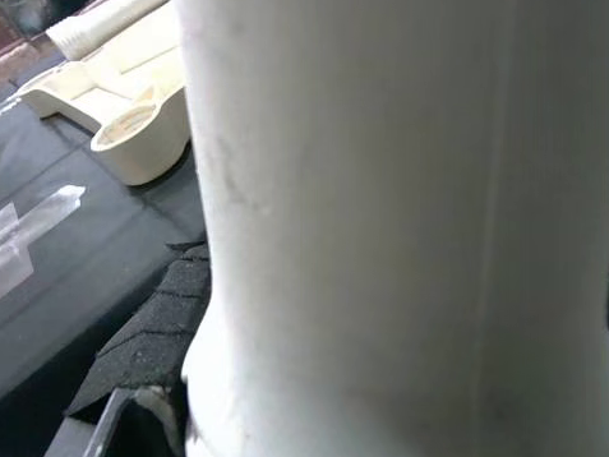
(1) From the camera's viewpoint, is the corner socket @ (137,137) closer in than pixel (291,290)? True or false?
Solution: False.
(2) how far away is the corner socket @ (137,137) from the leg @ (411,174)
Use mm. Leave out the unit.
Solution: 332
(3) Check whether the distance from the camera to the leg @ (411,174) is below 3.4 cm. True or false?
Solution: False.
